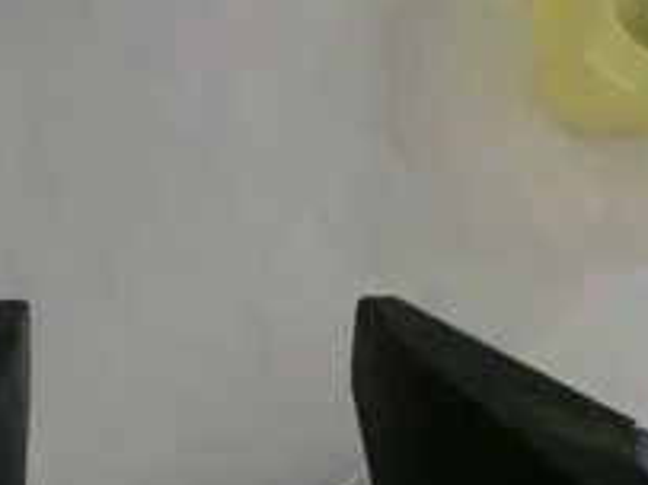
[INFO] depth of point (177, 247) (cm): 33
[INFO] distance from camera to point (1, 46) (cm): 34
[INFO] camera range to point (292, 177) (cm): 34
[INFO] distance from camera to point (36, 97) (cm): 34
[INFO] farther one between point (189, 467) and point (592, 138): point (592, 138)
